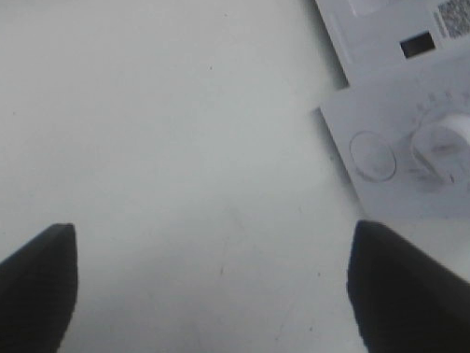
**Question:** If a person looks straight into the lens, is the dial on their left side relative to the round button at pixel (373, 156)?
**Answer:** yes

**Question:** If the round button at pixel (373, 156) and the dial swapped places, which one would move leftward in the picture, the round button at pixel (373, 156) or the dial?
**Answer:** the dial

